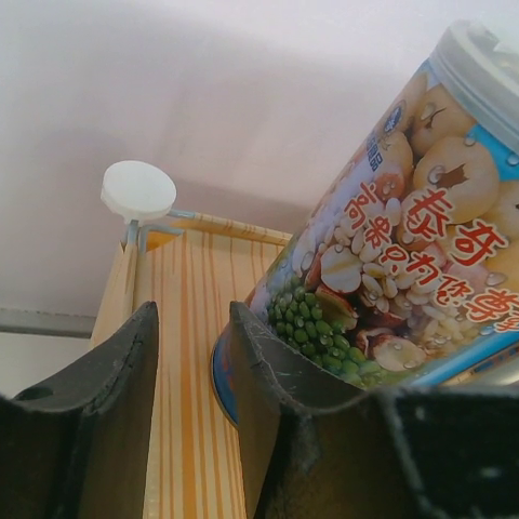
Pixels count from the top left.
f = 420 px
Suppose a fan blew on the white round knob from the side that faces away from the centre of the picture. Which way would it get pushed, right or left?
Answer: right
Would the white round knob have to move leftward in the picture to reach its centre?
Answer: no
